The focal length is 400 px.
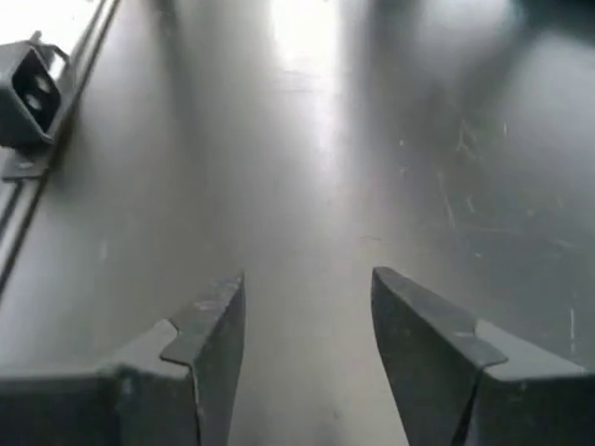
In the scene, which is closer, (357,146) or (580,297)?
(580,297)

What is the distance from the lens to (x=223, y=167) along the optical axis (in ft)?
0.817

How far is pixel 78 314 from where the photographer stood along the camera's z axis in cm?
19.0

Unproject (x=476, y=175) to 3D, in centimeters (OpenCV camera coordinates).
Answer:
(10.6, -2.8, 24.4)

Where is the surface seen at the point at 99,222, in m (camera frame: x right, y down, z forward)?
(-0.113, 0.000, 0.224)

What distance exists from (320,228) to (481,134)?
13.0 centimetres

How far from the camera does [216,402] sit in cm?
7.1

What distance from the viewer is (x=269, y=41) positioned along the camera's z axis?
340 millimetres

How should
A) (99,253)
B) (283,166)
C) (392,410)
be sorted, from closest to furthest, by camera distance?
(392,410)
(99,253)
(283,166)

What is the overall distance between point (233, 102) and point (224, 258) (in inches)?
5.23

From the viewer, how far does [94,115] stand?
0.927ft

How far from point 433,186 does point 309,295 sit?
0.333 ft

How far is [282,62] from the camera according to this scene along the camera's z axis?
0.320 meters

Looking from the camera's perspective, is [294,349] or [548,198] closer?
[294,349]

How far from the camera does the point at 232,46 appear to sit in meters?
0.335

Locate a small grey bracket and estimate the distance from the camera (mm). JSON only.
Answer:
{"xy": [19, 76], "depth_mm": 225}

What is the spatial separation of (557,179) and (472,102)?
0.257ft

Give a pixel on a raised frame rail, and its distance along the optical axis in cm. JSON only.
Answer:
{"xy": [5, 258], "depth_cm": 20.9}

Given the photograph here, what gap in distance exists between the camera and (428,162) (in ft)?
0.823
